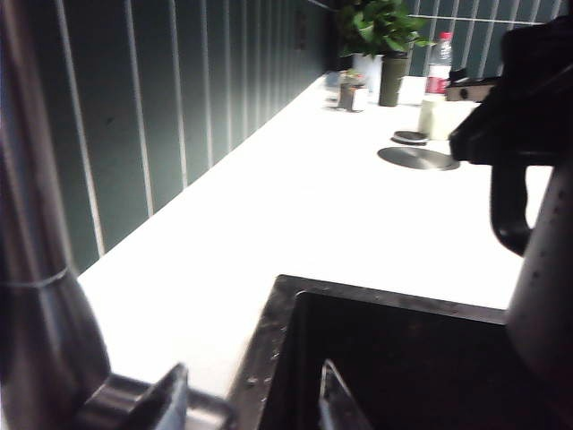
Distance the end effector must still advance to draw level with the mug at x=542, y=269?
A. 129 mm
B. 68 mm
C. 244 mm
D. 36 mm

D.

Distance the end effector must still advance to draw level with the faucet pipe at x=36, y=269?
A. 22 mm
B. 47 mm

B.

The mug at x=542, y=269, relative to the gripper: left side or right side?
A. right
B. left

A.

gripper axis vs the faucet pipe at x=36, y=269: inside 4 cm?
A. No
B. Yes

A.

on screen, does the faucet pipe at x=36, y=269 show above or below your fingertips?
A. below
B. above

B.

